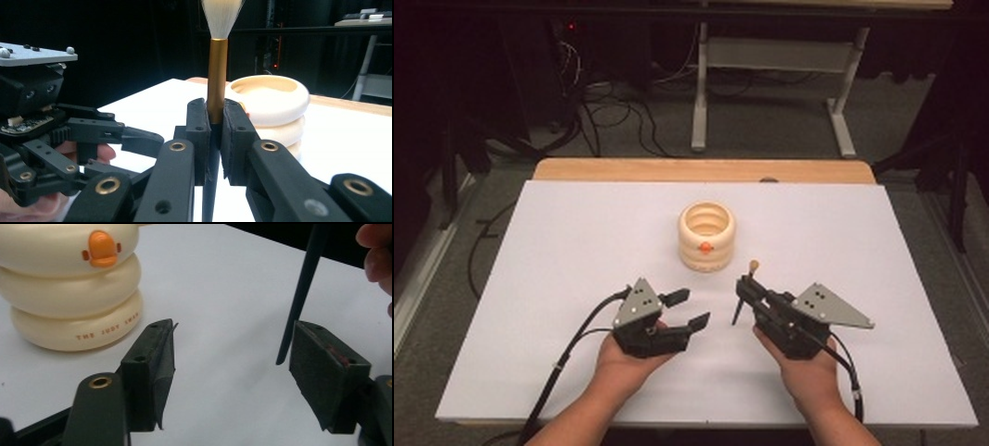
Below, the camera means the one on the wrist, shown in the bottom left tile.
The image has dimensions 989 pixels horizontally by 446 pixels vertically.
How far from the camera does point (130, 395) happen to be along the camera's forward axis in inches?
2.90

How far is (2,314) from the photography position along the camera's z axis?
9.21 inches

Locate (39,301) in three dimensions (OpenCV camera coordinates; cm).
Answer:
(-10.3, -2.3, 16.7)

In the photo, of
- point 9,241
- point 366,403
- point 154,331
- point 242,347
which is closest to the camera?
point 366,403

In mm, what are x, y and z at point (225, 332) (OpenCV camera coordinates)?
(30, -2, 239)

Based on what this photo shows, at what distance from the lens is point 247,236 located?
0.483 meters

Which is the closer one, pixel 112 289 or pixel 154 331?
pixel 154 331

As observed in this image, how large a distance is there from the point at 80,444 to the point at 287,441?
143mm

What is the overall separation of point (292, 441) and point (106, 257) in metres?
0.167

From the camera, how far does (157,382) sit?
0.263ft

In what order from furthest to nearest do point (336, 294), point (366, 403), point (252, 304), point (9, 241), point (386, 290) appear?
1. point (336, 294)
2. point (252, 304)
3. point (386, 290)
4. point (9, 241)
5. point (366, 403)

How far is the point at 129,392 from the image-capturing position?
73mm

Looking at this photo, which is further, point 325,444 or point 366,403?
point 325,444

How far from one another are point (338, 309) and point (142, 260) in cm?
26.7

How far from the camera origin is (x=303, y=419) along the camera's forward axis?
0.172 meters

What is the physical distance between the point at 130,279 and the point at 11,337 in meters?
0.114

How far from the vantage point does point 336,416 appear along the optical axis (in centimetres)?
7.3

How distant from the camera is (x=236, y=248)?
0.420m

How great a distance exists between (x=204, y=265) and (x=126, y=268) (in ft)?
0.619

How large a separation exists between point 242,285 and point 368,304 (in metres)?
0.167

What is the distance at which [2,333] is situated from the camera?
215 mm

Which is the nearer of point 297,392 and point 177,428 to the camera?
point 177,428

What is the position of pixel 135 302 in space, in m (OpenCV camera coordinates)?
(-0.051, -0.027, 0.213)
